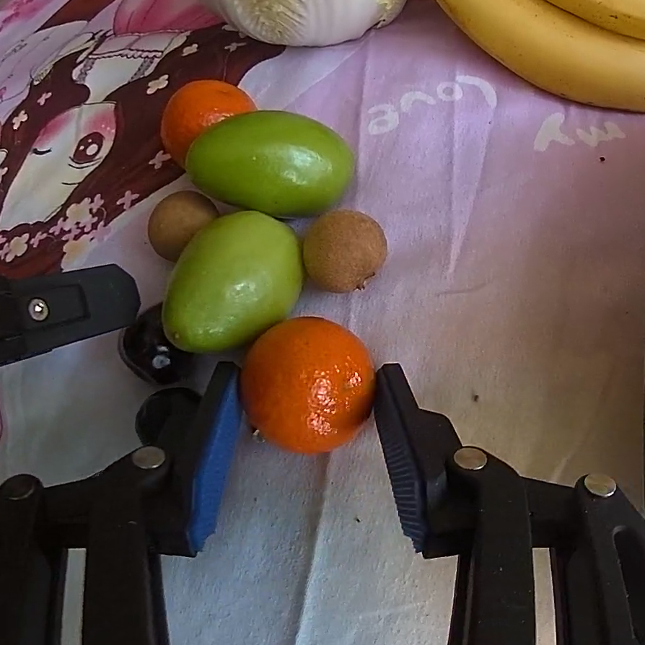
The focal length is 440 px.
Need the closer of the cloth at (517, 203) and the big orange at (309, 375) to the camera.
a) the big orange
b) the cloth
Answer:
a
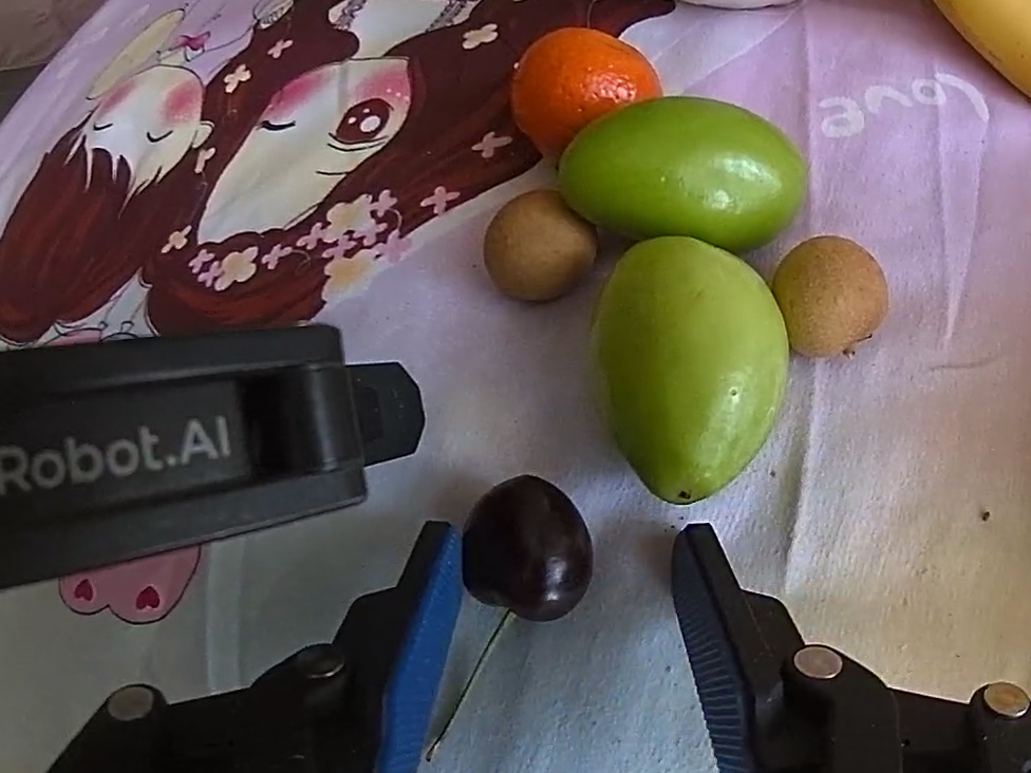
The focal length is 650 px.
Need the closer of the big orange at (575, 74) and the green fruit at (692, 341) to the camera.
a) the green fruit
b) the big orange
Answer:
a
